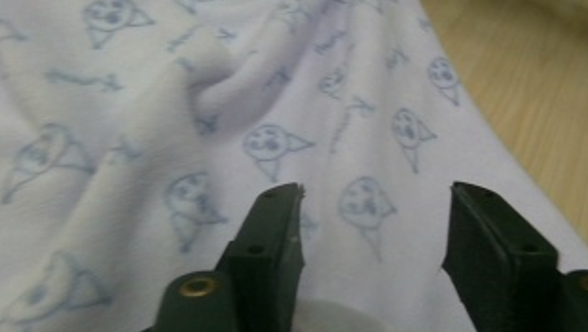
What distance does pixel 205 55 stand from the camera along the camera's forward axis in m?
0.185

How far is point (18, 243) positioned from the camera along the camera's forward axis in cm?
13.5

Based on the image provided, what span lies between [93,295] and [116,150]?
55mm

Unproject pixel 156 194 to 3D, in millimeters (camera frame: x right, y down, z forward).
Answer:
(-46, 10, 145)

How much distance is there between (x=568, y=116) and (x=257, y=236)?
0.787ft

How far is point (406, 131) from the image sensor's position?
186mm

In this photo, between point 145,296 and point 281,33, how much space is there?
0.139m

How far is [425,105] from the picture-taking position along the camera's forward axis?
0.202 metres

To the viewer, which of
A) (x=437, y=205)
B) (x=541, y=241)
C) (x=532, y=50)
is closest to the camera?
(x=541, y=241)

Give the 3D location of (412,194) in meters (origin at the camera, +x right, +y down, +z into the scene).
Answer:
(0.049, 0.012, 0.167)

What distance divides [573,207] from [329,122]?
0.131 metres

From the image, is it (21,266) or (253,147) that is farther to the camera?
(253,147)

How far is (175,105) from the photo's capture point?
163 millimetres

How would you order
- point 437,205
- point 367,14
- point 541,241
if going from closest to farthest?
point 541,241
point 437,205
point 367,14

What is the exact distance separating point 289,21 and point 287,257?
0.159 m

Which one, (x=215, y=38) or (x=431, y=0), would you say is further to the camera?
(x=431, y=0)

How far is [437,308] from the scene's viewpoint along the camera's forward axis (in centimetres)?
13.2

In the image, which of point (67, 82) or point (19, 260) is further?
point (67, 82)

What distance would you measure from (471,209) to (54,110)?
0.496 feet

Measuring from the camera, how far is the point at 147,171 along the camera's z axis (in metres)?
0.148

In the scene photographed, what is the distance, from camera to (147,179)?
0.482 ft

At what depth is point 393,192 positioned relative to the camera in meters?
0.163

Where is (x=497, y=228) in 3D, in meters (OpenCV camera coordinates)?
(0.039, 0.012, 0.074)
